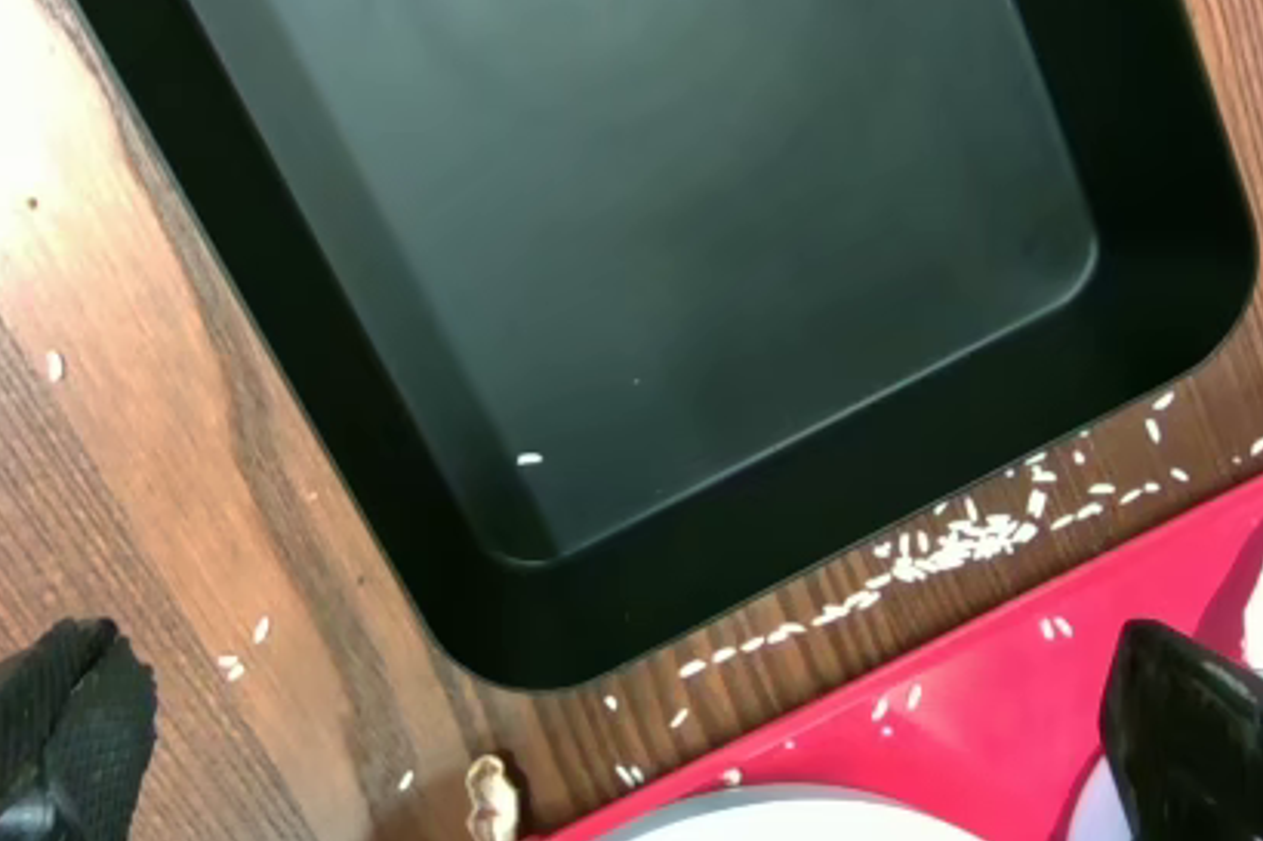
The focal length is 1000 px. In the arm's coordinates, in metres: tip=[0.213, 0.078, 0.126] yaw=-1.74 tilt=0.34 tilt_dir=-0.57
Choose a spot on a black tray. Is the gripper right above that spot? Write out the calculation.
Black tray: at (663, 75)
Where the gripper would land: (538, 382)
Error right in the image ≈ 0.028 m
Error up in the image ≈ 0.070 m
Image right, in the arm's axes = (cos(yaw), sin(yaw)) = (cos(-1.74), sin(-1.74)) = (-0.168, -0.986)
Image up, in the arm's axes = (-sin(yaw), cos(yaw)) = (0.986, -0.168)
Move = error right · image right + error up · image up = 0.028 · (-0.168, -0.986) + 0.070 · (0.986, -0.168) = (0.064, -0.039) m
New position = tip + move = (0.213, 0.078) + (0.064, -0.039) = (0.277, 0.039) m
Length of the move = √(0.064² + (-0.039)²) = 0.075 m
Lined up (within 0.02 m)? 0.075 ≥ 0.02, so no
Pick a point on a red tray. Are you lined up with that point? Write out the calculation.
Red tray: at (984, 759)
Where the gripper would land: (538, 382)
Error right in the image ≈ 0.118 m
Error up in the image ≈ -0.103 m
Image right, in the arm's axes = (cos(yaw), sin(yaw)) = (cos(-1.74), sin(-1.74)) = (-0.168, -0.986)
Image up, in the arm's axes = (-sin(yaw), cos(yaw)) = (0.986, -0.168)
Move = error right · image right + error up · image up = 0.118 · (-0.168, -0.986) + (-0.103) · (0.986, -0.168) = (-0.121, -0.099) m
New position = tip + move = (0.213, 0.078) + (-0.121, -0.099) = (0.092, -0.021) m
Length of the move = √((-0.121)² + (-0.099)²) = 0.156 m
Lined up (within 0.02 m)? 0.156 ≥ 0.02, so no
